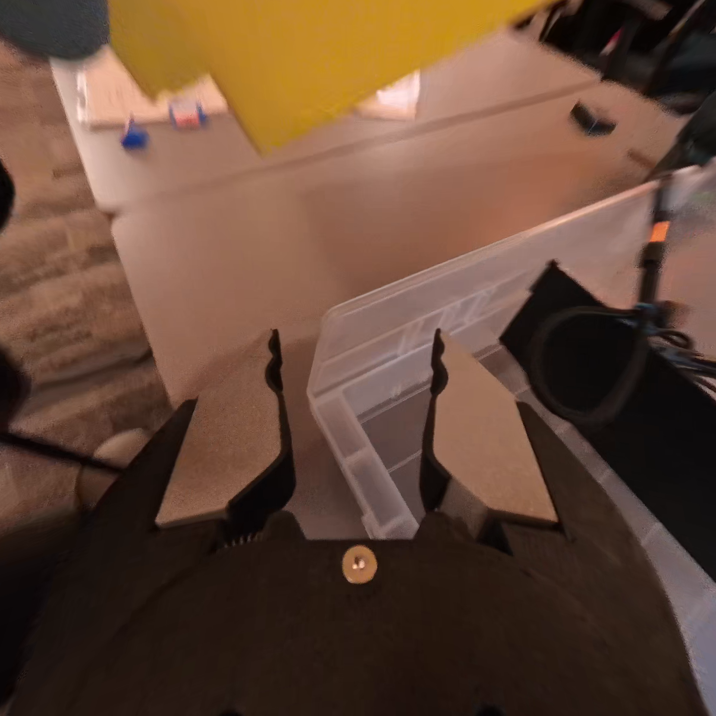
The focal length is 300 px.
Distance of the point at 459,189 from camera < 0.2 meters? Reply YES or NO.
NO
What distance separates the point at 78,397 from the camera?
~96.1 centimeters
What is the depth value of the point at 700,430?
~14.0 centimeters
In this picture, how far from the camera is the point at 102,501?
~6.2 centimeters
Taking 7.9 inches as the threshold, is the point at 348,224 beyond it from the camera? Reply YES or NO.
YES
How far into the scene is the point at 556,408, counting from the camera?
~15.6 centimeters
